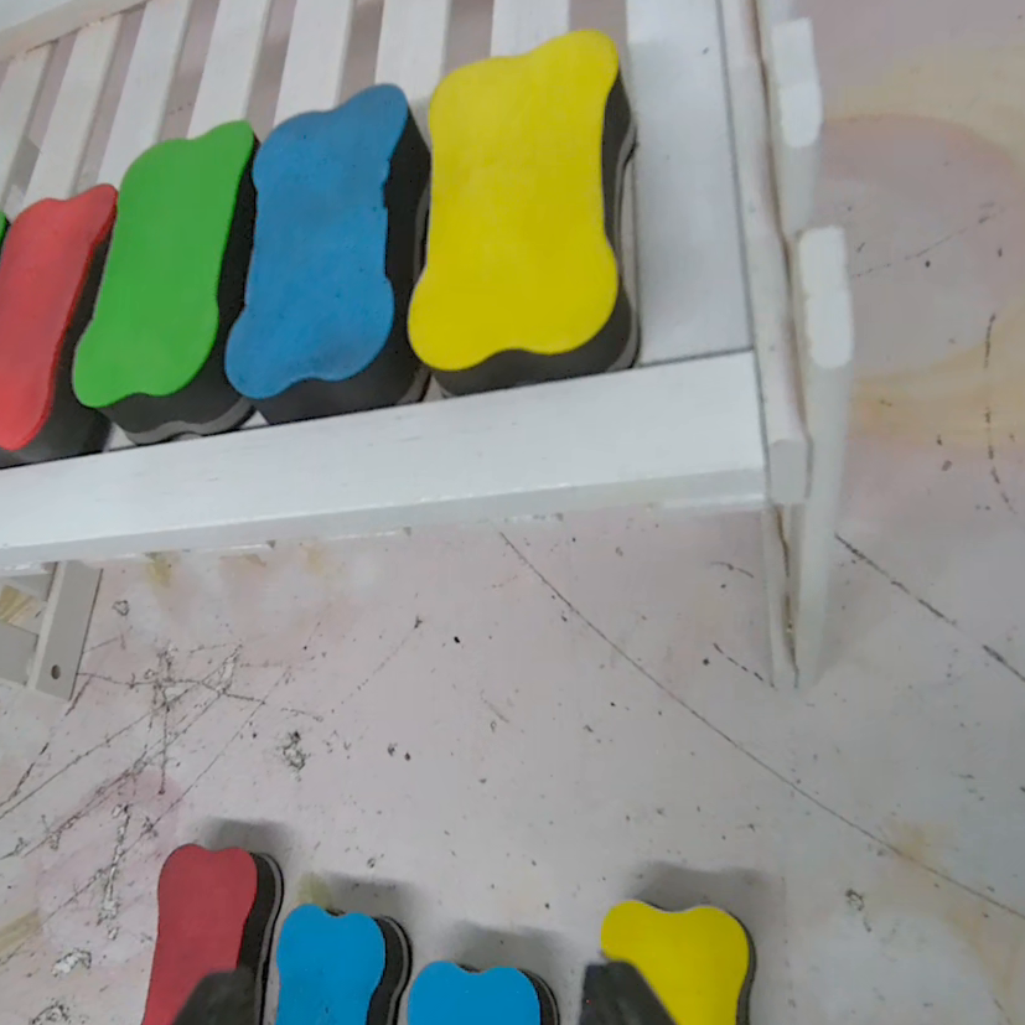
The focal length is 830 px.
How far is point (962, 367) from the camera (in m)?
0.260
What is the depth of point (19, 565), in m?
0.195
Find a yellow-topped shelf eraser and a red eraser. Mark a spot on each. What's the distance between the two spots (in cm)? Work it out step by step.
Yellow-topped shelf eraser: pixel (521, 311), depth ~ 14.5 cm
Red eraser: pixel (215, 895), depth ~ 27.4 cm
Difference in the image plane ~ 16.8 cm
Depth difference = 27.4 - 14.5 = 12.9 cm
Total distance = sqrt(difference in the image plane**2 + depth difference**2) = sqrt(16.8**2 + 12.9**2) = 21.2 cm
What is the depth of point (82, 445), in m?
0.194
